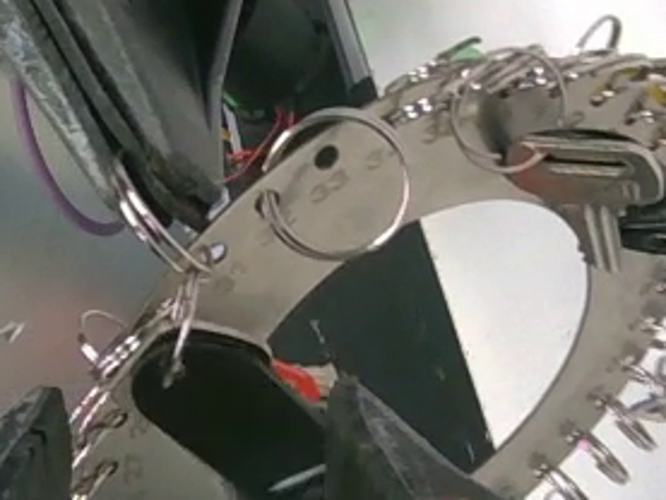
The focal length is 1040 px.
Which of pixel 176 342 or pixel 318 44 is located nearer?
pixel 176 342

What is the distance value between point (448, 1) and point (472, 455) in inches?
9.00

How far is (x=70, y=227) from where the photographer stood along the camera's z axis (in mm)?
634

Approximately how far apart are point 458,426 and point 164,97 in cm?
29.9

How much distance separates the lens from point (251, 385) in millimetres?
155

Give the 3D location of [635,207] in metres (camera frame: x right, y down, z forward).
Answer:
(0.052, -0.007, 0.190)

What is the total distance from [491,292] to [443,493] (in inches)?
13.82

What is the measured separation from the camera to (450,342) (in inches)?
17.67

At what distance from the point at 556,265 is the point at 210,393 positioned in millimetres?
301

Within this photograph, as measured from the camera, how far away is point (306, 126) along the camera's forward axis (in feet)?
0.550

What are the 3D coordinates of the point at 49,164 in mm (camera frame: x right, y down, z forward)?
(-189, -57, 674)

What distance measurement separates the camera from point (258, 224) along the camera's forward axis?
0.158 meters

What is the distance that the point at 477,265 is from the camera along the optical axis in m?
0.458

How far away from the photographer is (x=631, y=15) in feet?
1.517

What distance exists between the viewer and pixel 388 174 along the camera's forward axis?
16.9 centimetres

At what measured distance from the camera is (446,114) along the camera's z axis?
0.569 ft

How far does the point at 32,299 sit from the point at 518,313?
327 millimetres

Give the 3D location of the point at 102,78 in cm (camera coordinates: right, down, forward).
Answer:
(-3.5, -2.6, 15.3)

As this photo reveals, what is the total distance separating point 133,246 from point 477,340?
0.236m
